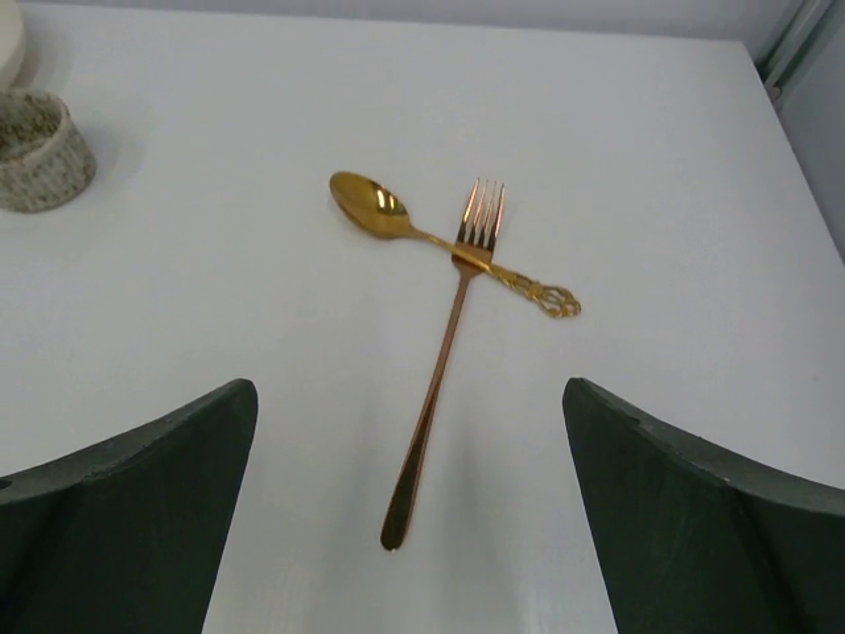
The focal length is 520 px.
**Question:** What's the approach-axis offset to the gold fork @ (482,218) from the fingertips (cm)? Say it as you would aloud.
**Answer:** seventeen centimetres

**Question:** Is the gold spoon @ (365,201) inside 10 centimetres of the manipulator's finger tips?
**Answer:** no

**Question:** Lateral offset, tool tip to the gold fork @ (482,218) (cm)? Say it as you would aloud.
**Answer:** right by four centimetres

